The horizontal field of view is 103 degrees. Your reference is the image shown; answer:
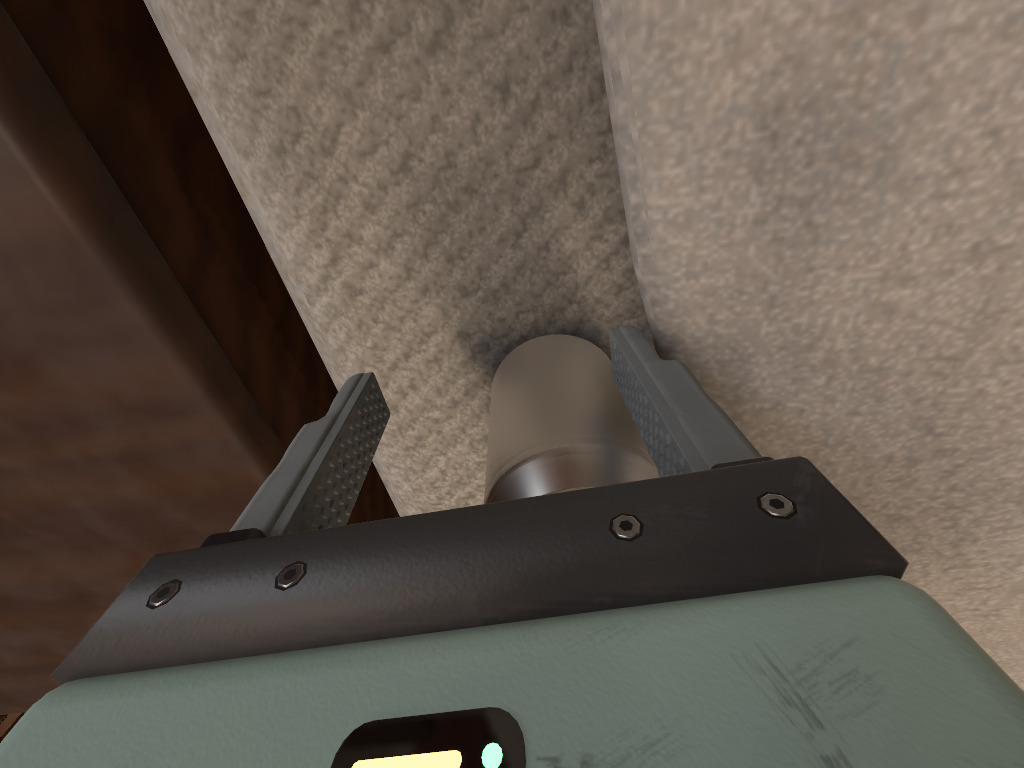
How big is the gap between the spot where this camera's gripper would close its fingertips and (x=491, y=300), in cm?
6.0

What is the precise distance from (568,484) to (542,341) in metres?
0.09

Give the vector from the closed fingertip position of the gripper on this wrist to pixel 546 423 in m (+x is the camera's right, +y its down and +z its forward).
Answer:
(0.018, 0.017, -0.014)

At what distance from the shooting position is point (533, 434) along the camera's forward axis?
0.449ft

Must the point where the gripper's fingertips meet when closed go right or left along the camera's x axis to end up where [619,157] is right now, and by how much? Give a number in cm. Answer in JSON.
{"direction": "right", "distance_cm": 3.7}

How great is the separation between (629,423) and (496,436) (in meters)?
0.05

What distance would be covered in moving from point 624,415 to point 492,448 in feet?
0.17

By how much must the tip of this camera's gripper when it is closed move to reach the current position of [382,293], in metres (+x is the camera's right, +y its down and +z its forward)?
(-0.056, -0.040, 0.045)

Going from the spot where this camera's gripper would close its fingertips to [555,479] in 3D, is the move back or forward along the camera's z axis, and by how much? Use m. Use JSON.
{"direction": "back", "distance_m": 0.031}

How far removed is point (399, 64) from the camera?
0.496 ft

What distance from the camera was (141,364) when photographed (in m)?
0.19

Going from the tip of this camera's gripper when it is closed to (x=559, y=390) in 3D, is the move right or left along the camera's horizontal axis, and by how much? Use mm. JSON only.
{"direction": "right", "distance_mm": 25}

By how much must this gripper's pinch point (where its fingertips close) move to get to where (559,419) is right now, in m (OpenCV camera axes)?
(0.023, 0.016, -0.014)

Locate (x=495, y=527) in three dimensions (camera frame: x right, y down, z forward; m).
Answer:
(-0.003, 0.022, 0.062)

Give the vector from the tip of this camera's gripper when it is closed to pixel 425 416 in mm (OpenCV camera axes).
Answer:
(-44, 23, 84)

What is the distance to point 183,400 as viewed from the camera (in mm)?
205

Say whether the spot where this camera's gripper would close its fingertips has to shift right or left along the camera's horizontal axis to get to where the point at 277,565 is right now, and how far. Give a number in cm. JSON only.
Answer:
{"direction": "left", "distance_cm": 3.0}

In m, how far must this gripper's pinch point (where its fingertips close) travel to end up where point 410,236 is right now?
0.08

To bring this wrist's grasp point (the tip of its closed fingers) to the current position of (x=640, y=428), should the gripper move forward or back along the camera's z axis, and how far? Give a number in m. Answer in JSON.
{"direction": "back", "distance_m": 0.033}

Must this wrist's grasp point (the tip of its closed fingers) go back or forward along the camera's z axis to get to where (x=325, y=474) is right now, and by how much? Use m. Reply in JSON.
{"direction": "back", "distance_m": 0.045}
